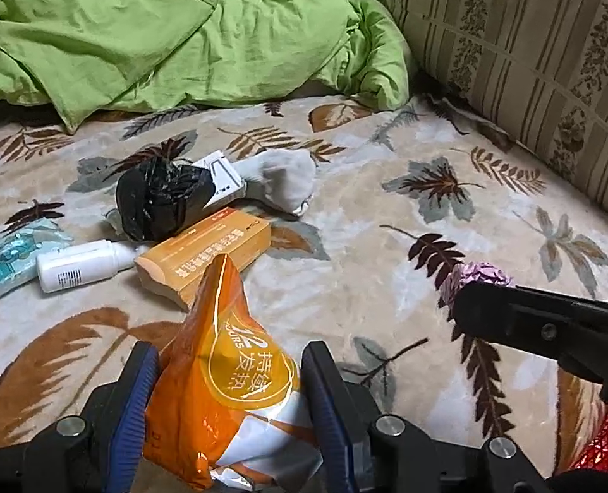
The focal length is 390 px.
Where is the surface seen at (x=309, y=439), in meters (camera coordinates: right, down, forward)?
(0.003, 0.052, 0.096)

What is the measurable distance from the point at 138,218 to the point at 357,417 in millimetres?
229

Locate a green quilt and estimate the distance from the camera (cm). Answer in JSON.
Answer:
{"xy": [132, 45], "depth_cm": 49.3}

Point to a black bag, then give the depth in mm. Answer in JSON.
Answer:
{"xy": [164, 203], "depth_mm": 261}

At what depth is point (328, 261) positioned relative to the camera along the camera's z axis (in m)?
0.316

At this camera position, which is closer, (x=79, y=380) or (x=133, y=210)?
(x=79, y=380)

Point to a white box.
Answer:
[224, 178]

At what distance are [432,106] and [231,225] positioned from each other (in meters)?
0.592

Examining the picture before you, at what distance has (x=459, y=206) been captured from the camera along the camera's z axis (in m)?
0.419

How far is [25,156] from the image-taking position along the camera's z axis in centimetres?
39.3

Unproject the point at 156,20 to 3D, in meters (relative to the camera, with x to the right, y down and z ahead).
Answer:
(-0.226, -0.377, 0.527)

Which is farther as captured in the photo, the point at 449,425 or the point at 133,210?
the point at 133,210

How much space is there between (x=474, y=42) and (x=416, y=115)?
19.7cm

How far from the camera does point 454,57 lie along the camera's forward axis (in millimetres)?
666

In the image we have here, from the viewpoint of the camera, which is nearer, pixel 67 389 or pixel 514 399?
pixel 67 389

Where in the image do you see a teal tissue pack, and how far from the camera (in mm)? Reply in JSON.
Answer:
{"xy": [15, 260], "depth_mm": 234}

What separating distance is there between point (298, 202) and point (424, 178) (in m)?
0.198

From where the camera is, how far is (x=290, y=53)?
2.062 feet

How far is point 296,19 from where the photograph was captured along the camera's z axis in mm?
629

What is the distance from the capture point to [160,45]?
52.8 cm

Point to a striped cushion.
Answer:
(562, 64)

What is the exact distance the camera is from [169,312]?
25.0 centimetres

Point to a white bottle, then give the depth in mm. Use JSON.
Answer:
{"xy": [85, 266], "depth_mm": 246}
